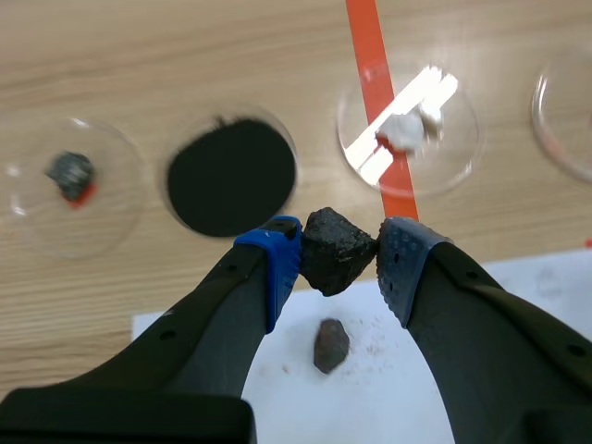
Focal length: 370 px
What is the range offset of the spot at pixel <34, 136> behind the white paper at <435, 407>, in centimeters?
3.6cm
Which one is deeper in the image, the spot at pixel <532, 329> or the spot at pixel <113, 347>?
the spot at pixel <113, 347>
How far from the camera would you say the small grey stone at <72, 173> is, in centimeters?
21.8cm
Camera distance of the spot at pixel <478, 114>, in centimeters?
23.4cm
